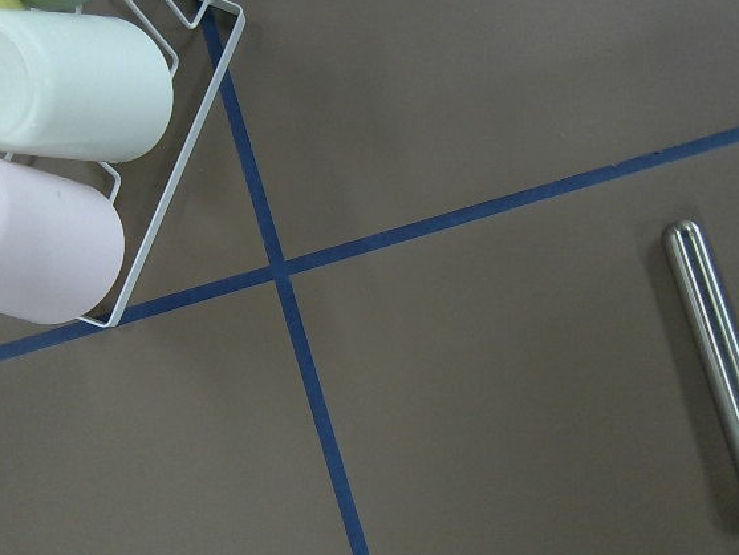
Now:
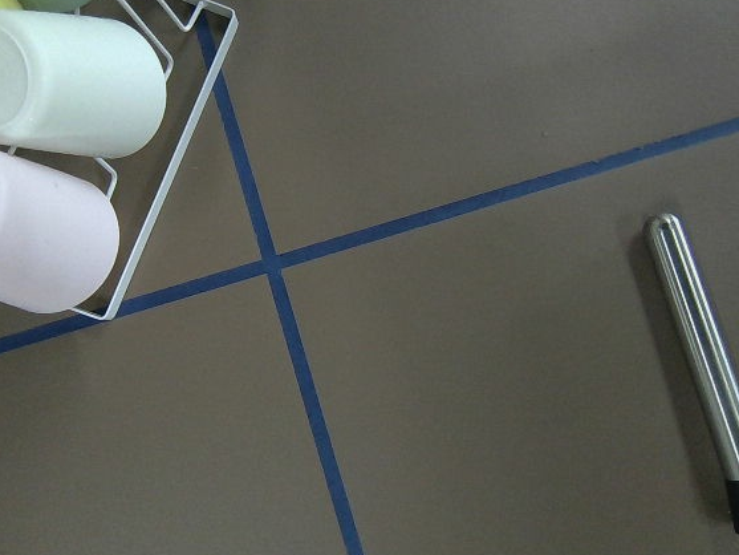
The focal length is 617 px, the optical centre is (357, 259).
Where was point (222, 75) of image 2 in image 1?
[229, 73]
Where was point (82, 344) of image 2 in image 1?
[86, 351]
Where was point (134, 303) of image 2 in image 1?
[138, 310]
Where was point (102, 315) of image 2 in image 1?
[106, 322]
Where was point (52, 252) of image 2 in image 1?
[55, 264]
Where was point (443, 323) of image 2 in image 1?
[456, 331]
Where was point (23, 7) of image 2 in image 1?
[24, 6]
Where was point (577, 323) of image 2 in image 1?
[593, 332]
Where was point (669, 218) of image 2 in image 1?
[688, 225]
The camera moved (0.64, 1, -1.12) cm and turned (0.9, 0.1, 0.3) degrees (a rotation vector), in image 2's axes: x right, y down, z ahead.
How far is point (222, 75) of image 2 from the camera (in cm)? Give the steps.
In image 1: (229, 73)
Lens distortion: small
Corrected for the turn = (229, 73) rotated by (-0.9, -0.1, -0.3) degrees = (228, 84)
Parallax in y = 84 - 75 = 9 px, too small to triangulate
Estimated depth: about 43.1 cm
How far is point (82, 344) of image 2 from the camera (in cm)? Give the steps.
In image 1: (86, 351)
Lens distortion: small
Corrected for the turn = (86, 351) rotated by (-0.9, -0.1, -0.3) degrees = (85, 362)
Parallax in y = 362 - 344 = 18 px
Pixels from centre = 362 - 259 = 103 px
Depth = (focal length * move down - pixels from centre * move ahead) / parallax = (617 * 1 - 103 * (-1.12)) / 18 = (617 - (-115.36)) / 18 = 732.36 / 18 = 40.7 cm
